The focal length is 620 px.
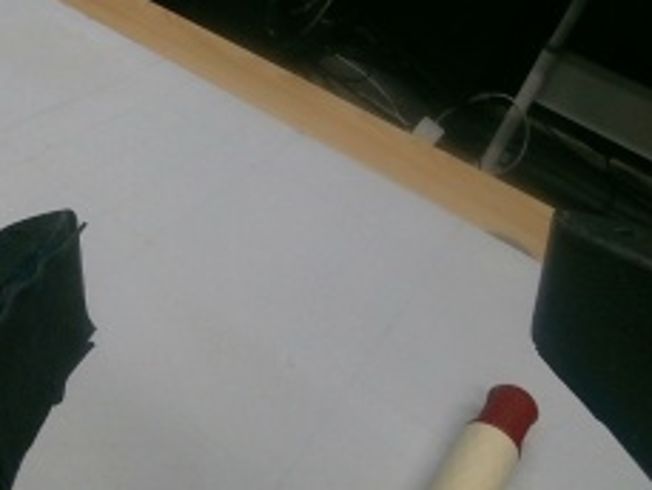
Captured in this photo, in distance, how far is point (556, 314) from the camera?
9.8 cm

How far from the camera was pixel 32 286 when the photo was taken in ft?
0.25

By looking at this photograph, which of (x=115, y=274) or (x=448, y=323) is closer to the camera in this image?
(x=115, y=274)

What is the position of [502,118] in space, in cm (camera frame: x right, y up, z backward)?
(47.0, 34.3, -171.6)

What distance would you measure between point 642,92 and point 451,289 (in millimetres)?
1399

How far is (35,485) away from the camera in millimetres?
208

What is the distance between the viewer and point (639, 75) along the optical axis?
150.7cm

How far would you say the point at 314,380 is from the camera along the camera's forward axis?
275 millimetres

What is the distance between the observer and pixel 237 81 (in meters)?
0.48

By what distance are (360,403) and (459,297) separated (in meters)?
0.10

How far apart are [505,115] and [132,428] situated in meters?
1.59

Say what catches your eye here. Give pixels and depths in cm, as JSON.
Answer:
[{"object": "brush handle", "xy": [454, 485], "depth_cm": 23.6}]

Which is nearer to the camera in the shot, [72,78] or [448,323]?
[448,323]

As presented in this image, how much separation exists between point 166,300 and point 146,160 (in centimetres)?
10.6

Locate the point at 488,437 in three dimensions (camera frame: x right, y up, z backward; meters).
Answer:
(0.062, -0.075, -0.251)

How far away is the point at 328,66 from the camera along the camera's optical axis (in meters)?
2.02

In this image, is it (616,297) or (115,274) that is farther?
(115,274)

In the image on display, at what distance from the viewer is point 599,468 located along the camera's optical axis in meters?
0.28
